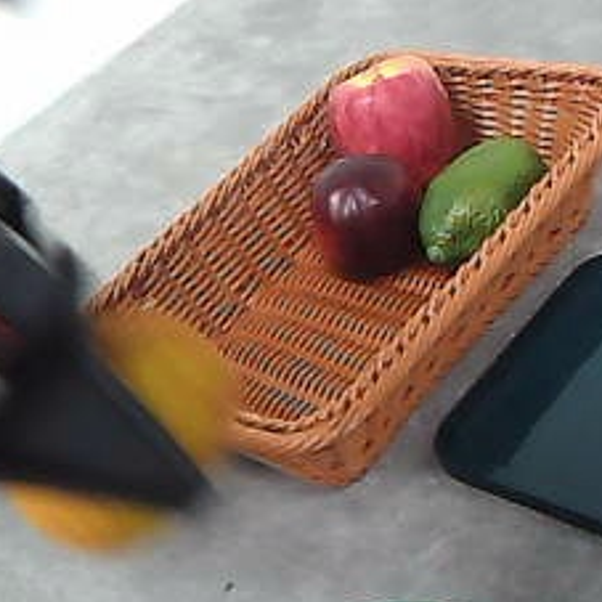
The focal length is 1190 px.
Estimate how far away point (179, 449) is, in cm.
32.0
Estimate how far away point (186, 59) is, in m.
0.921
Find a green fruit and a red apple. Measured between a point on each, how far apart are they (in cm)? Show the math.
Green fruit: pixel (486, 181), depth: about 59.0 cm
Red apple: pixel (391, 112), depth: about 63.9 cm
Offset in the image plane: about 6.7 cm
Depth offset = 63.9 - 59.0 = 4.9 cm
Straight-line distance = sqrt(offset in the image plane^2 + depth offset^2) = sqrt(6.7^2 + 4.9^2) = 8.3 cm
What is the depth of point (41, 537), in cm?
59.5
